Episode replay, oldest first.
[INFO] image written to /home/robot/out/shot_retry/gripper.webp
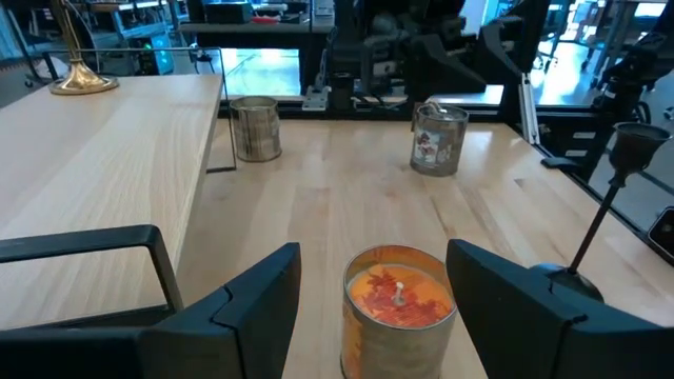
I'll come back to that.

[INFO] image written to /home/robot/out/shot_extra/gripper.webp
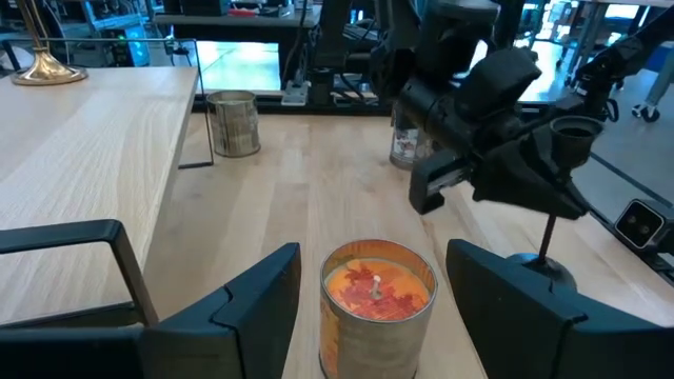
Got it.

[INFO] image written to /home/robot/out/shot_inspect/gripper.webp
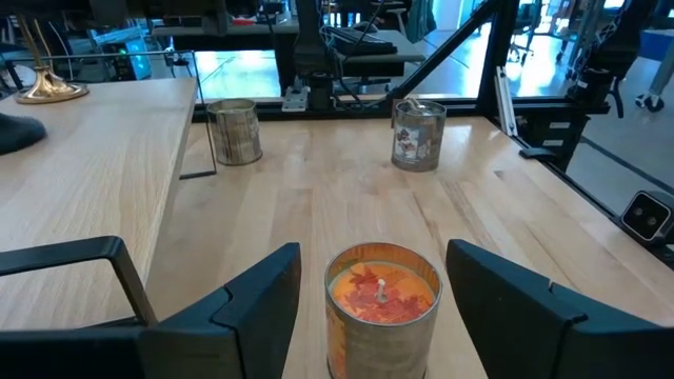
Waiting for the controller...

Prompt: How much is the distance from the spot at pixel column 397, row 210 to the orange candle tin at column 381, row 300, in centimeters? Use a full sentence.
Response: The distance of the spot at pixel column 397, row 210 from the orange candle tin at column 381, row 300 is about 23.4 cm.

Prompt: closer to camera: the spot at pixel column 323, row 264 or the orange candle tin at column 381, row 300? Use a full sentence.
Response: Of the spot at pixel column 323, row 264 and the orange candle tin at column 381, row 300, nearest the camera position is the orange candle tin at column 381, row 300.

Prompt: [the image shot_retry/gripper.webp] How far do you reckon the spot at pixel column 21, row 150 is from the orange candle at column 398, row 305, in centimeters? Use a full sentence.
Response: distance from the spot at pixel column 21, row 150 to the orange candle at column 398, row 305 is roughly 29.6 cm

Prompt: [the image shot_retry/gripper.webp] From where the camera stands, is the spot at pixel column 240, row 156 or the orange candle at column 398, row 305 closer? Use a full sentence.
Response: When the spot at pixel column 240, row 156 and the orange candle at column 398, row 305 are compared by distance to the camera, the closer is the orange candle at column 398, row 305.

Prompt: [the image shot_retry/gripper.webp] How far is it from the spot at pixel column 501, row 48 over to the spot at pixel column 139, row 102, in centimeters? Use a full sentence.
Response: The distance of the spot at pixel column 501, row 48 from the spot at pixel column 139, row 102 is about 36.9 cm.

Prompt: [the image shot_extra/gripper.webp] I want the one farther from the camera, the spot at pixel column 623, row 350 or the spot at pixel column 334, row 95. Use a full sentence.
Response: Between the spot at pixel column 623, row 350 and the spot at pixel column 334, row 95, the greater distance from the camera belongs to the spot at pixel column 334, row 95.

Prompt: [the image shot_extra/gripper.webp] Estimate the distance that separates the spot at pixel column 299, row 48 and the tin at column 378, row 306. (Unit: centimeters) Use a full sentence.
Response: The actual distance between the spot at pixel column 299, row 48 and the tin at column 378, row 306 is close to 60.7 cm.

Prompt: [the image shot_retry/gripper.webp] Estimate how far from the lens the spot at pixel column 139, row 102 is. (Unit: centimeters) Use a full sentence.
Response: The camera depth at the spot at pixel column 139, row 102 is 35.0 cm.

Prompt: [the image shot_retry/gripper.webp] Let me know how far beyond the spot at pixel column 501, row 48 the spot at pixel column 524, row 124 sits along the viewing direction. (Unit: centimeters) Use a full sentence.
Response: Behind the spot at pixel column 501, row 48, at a greater camera distance, sits the spot at pixel column 524, row 124, by 35.4 cm.

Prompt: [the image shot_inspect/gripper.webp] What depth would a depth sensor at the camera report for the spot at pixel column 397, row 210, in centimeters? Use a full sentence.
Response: The depth of the spot at pixel column 397, row 210 is 45.3 cm.

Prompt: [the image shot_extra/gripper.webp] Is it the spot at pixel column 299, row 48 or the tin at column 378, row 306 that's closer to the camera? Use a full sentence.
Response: In the depth comparison of the spot at pixel column 299, row 48 and the tin at column 378, row 306, the closer one is the tin at column 378, row 306.

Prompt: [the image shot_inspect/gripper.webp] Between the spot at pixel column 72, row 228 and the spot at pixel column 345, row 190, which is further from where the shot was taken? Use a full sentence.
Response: Checking the spot at pixel column 345, row 190 against the spot at pixel column 72, row 228, the farther from the camera turns out to be the spot at pixel column 345, row 190.

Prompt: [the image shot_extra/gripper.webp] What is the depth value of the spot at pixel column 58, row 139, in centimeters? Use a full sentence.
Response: The distance from the camera to the spot at pixel column 58, row 139 is 24.7 cm.

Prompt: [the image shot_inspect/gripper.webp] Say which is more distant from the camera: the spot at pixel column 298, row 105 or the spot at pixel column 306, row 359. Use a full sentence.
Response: Seen from the camera, of the spot at pixel column 298, row 105 and the spot at pixel column 306, row 359 the further one is the spot at pixel column 298, row 105.

